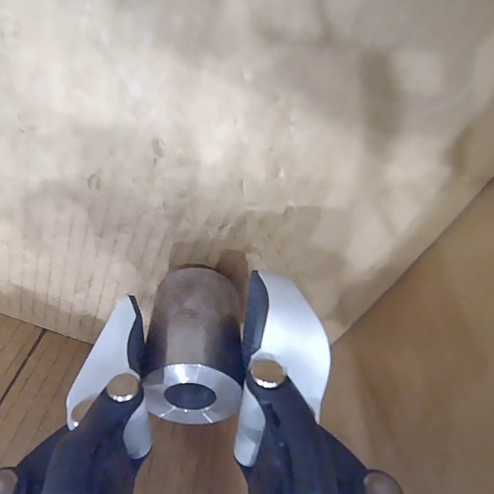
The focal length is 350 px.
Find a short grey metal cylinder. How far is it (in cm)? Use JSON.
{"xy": [192, 360], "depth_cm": 10.5}
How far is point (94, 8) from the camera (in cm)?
9.9
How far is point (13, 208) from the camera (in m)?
0.146
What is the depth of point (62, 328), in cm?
19.0
